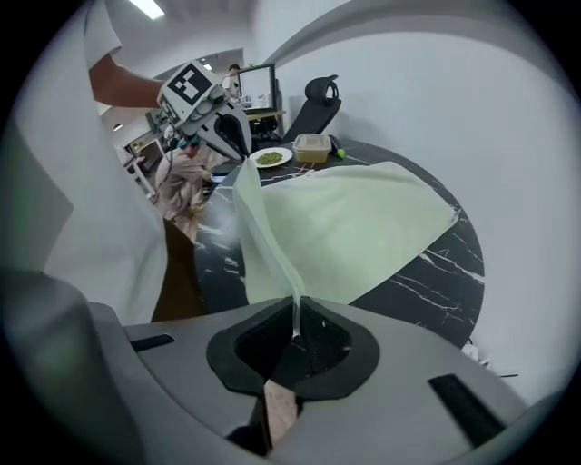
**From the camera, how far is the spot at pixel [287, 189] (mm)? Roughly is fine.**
321

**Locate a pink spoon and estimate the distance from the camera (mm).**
not visible

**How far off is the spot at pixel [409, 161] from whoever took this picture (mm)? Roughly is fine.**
446

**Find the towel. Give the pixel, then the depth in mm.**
[353, 226], 248 millimeters

